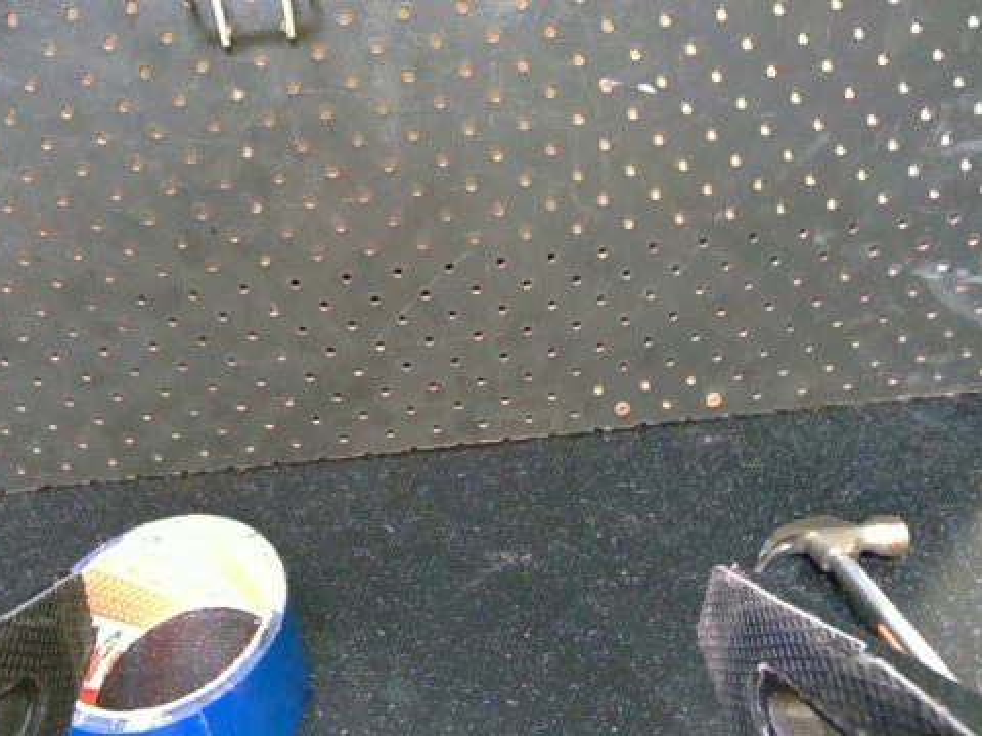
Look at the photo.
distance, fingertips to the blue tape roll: 14 cm
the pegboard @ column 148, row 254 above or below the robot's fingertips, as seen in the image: above
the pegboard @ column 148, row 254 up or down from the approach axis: down
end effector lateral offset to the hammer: right: 17 cm
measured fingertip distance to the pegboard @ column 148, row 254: 27 cm
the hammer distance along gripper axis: 14 cm
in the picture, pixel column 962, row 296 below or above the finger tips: above
